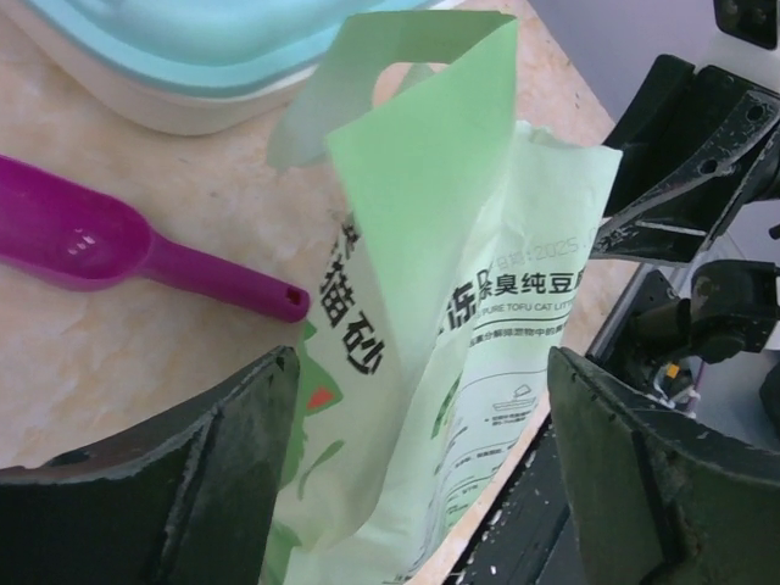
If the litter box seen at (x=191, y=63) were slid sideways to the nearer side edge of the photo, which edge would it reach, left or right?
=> left
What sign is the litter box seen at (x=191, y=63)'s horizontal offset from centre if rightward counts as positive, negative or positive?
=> negative
